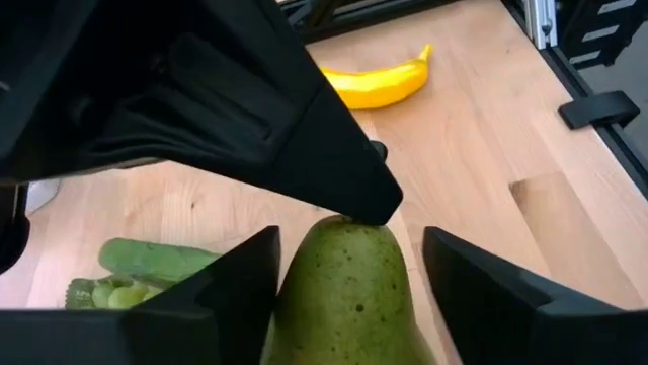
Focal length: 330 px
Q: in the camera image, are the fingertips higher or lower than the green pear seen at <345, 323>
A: Higher
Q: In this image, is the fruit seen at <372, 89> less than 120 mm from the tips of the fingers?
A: No
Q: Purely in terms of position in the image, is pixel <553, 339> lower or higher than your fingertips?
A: Lower
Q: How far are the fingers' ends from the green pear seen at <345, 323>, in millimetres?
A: ~34 mm
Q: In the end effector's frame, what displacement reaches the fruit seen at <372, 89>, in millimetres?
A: Right: 34 mm / up: 34 mm / forward: 240 mm
